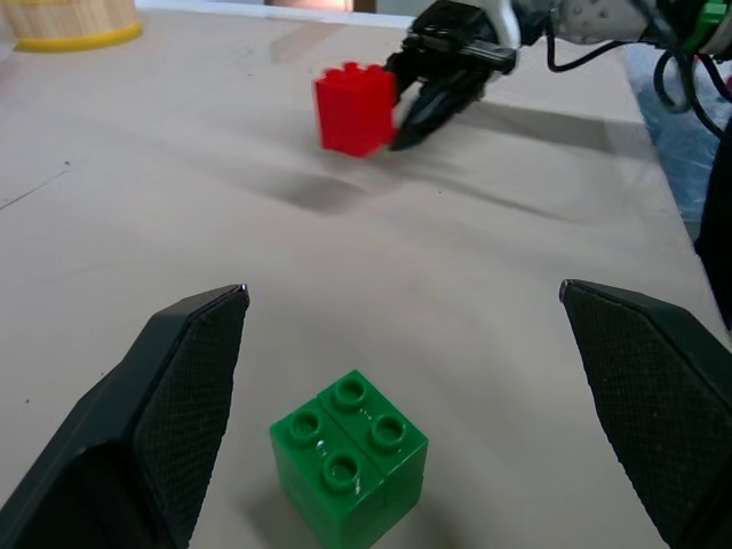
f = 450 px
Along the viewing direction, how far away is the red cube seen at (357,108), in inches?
I'd say 9.4 in.

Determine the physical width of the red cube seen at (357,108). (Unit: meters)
The red cube seen at (357,108): about 0.044 m.

